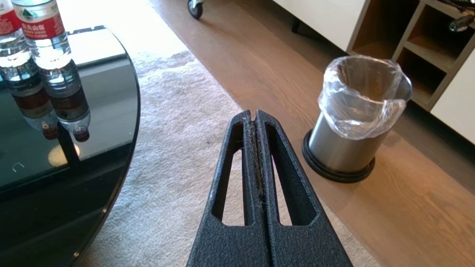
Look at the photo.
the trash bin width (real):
7.3 in
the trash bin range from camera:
37.6 in
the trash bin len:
14.4 in
